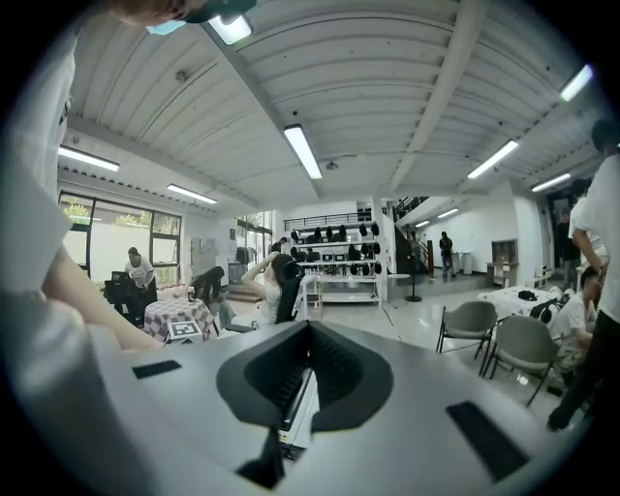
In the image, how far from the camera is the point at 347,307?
3.094 metres

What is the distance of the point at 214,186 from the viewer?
2.780 m

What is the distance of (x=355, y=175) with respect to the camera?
3073 millimetres

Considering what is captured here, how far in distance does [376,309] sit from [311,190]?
3287 mm

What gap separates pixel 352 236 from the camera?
336.0cm

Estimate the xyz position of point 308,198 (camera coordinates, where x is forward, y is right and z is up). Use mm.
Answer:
(4004, -87, 1415)

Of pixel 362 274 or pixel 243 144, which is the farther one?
pixel 362 274

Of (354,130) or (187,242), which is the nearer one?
(354,130)

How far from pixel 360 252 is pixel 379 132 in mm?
2324

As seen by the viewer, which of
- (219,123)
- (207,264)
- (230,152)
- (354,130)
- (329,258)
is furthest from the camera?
(207,264)

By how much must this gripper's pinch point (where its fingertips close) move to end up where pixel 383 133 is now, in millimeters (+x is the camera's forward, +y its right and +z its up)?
(1615, 1075, 1771)

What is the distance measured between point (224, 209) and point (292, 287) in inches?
177.85

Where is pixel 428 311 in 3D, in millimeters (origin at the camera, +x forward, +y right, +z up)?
(2326, 2340, -1270)

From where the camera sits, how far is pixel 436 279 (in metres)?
4.242

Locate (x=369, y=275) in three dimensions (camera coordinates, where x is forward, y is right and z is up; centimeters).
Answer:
(331.1, 137.9, -65.7)

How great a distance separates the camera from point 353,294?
3510 mm

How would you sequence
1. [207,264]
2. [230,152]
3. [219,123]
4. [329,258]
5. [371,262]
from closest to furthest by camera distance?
[219,123] → [230,152] → [371,262] → [329,258] → [207,264]

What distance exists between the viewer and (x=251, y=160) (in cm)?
228.9

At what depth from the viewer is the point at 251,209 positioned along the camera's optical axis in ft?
13.753

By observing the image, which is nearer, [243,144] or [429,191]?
[243,144]

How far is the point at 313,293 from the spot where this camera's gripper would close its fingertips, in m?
3.141

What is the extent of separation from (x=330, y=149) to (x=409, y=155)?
137.4 cm

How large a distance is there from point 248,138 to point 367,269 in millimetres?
3250

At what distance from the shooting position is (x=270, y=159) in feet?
7.653

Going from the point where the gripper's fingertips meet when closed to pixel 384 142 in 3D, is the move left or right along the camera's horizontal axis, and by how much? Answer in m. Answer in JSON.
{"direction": "right", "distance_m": 1.185}

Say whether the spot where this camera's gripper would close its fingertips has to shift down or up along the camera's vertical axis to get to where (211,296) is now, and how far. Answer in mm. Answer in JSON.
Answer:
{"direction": "down", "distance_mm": 635}

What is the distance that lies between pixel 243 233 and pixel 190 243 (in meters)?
1.687
